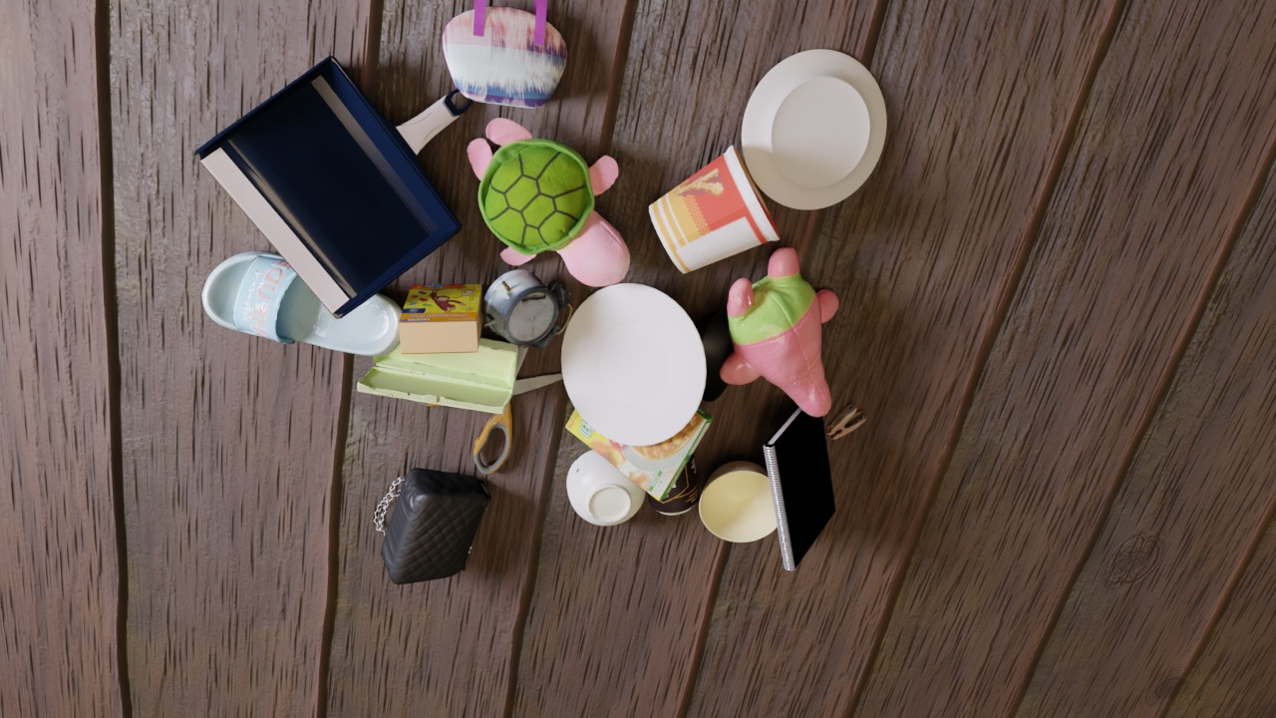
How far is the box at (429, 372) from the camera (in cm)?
115.0
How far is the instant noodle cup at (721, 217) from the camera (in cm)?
110.2
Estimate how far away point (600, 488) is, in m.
1.244
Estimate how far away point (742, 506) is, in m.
1.250
